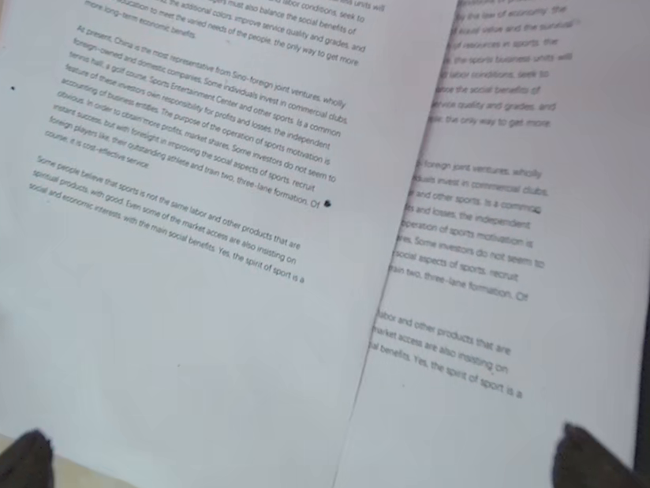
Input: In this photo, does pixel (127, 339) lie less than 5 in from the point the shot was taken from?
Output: No.
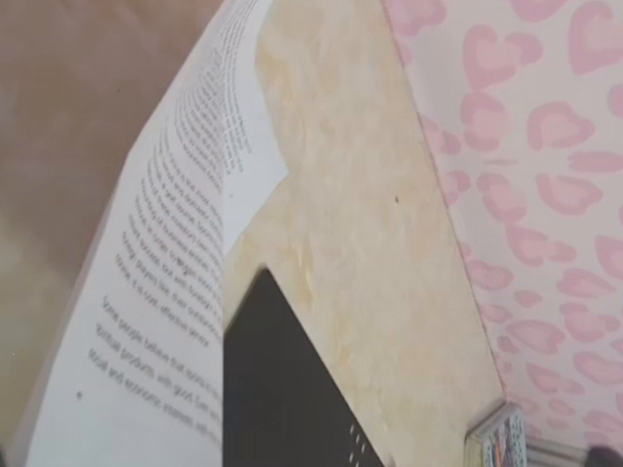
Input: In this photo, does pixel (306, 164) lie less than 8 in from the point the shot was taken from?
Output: No.
